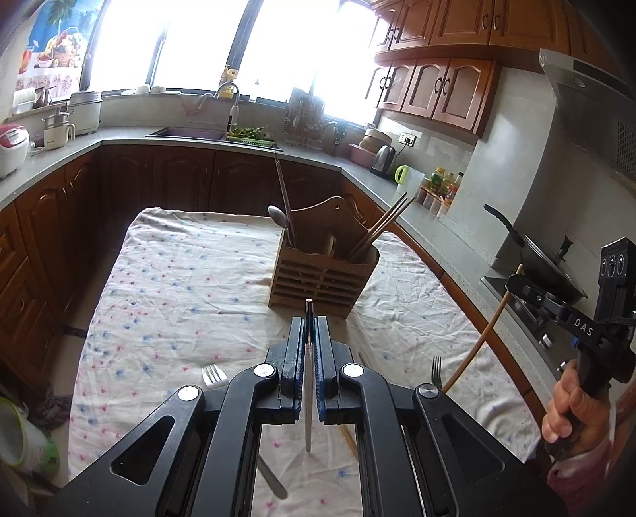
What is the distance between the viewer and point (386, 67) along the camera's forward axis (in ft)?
4.314

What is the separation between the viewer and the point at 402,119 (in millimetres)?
1566

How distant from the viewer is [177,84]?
1342 millimetres

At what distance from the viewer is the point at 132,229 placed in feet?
1.469

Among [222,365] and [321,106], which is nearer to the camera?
[222,365]

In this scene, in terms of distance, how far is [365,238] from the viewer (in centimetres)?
39.4

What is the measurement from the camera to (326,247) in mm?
376

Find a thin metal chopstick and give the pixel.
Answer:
(308,382)

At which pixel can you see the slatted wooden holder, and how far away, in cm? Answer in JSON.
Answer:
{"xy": [322, 278], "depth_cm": 37.0}

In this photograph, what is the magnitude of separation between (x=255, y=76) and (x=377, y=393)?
79.76 inches

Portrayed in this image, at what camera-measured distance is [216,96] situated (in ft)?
4.311

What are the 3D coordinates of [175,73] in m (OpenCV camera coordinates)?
(-1.013, -1.454, 1.282)

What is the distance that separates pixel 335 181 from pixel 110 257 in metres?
1.520

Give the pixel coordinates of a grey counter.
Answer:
(52, 167)

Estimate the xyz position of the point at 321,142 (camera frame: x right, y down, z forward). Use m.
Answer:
(0.110, -0.847, 1.607)

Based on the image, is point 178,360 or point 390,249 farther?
point 390,249

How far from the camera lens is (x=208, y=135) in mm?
1361

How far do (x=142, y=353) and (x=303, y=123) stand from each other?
162.3cm

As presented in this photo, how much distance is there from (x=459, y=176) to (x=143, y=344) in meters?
1.485

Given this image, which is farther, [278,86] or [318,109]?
[278,86]
